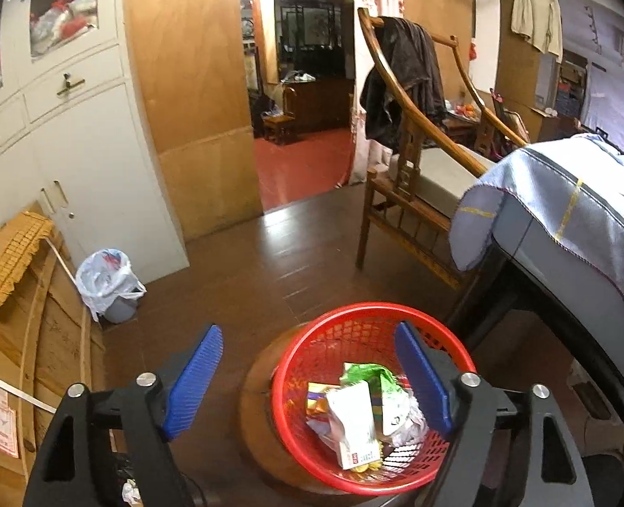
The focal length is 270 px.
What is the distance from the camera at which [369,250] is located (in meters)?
1.242

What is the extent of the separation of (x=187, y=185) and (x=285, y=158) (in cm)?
132.6

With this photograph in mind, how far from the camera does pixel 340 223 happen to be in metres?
1.429

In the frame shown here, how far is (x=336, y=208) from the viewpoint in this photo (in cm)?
154.9

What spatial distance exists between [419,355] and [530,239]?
0.226 m

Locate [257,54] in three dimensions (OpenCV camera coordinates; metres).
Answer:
(-0.717, -2.669, 2.827)

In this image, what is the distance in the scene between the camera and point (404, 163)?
0.700 m

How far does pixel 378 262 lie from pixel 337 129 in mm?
2530

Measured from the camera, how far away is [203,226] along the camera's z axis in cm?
147.2

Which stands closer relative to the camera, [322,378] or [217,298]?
[322,378]

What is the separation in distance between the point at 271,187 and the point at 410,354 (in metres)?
1.992

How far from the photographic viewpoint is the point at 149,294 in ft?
3.323

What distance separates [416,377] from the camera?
0.284ft

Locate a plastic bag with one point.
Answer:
(108, 280)

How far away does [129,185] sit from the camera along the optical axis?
0.798m

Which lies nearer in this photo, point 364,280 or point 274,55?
point 364,280

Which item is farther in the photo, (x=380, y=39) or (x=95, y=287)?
(x=95, y=287)

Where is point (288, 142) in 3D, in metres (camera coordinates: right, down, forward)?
(-0.264, -1.235, 2.798)

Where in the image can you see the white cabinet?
[69,150]
